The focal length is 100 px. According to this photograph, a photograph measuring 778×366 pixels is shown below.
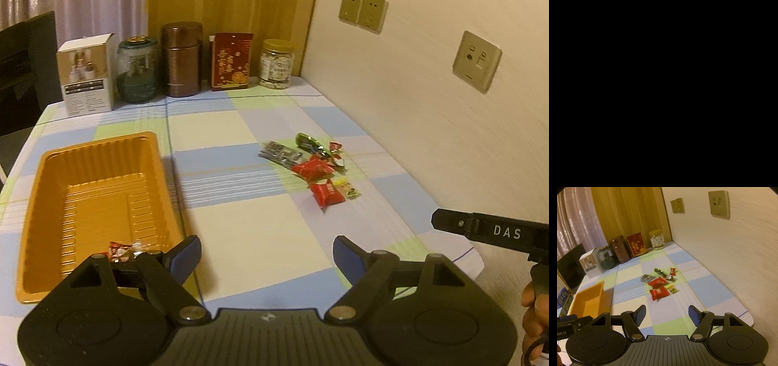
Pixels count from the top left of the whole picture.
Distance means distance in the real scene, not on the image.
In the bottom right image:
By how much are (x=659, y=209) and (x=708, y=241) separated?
0.522 metres

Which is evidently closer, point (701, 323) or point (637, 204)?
point (701, 323)

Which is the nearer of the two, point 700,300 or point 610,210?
point 700,300

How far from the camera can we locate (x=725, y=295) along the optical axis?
323mm

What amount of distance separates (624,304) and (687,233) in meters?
0.481

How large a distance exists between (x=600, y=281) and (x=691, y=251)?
0.615m

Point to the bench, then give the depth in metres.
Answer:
(681, 325), 0.286 metres

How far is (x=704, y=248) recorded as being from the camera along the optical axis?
0.417m

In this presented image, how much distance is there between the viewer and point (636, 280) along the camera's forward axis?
1.654ft

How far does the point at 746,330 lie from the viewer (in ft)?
0.173

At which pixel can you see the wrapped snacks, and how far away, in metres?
(660, 283), 0.418 metres

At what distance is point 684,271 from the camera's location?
47.9 centimetres

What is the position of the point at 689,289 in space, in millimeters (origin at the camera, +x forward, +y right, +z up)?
(385, 86, -27)

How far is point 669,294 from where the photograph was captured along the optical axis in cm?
39.0

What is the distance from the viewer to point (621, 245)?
2.079 feet

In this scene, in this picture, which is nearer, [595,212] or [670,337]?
[670,337]

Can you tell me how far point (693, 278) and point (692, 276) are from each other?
0.048ft

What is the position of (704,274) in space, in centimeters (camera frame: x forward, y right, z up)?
(43.0, 16.8, 3.5)

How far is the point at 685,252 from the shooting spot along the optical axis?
617mm
